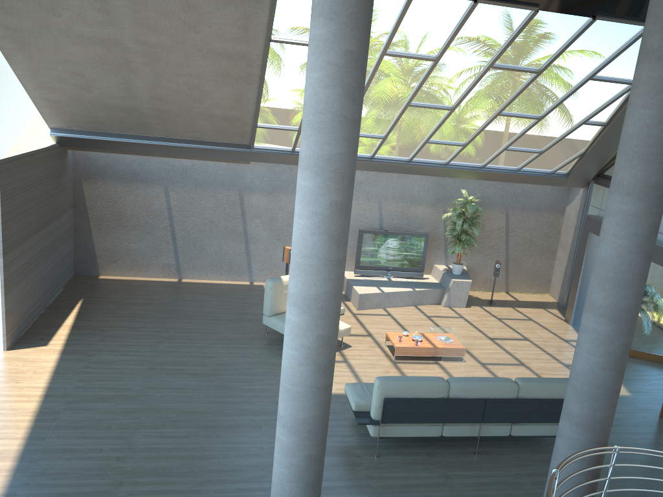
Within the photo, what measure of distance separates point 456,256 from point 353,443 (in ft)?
23.6

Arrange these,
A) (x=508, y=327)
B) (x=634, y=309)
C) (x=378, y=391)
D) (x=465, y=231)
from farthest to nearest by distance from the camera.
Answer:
(x=465, y=231) > (x=508, y=327) > (x=378, y=391) > (x=634, y=309)

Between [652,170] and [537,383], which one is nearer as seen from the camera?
[652,170]

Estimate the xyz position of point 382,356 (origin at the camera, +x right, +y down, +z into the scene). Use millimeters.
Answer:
(845, 1771, 9431)

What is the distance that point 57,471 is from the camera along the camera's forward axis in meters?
5.87

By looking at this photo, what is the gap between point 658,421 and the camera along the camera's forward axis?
8171 millimetres

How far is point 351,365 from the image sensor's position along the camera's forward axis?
8957 mm

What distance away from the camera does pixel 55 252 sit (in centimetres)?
1048

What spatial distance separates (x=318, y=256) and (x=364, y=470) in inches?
142

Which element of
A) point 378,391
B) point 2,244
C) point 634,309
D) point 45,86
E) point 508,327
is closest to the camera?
point 634,309

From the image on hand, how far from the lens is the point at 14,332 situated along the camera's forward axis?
28.2ft

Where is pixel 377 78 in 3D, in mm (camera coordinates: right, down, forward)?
(660, -2457, 8299)

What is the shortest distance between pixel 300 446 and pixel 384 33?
528 centimetres

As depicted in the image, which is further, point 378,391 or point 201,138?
point 201,138

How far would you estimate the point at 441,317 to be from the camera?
455 inches

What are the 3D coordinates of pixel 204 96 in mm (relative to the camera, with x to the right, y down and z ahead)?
(-1977, -2359, 8922)

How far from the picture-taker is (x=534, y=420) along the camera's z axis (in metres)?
6.91

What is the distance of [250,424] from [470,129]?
6099mm

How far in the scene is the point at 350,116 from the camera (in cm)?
357

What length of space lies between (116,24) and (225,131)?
3111 millimetres

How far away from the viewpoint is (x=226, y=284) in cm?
1224

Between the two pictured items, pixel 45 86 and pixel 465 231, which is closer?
pixel 45 86

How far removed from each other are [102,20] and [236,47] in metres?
1.67
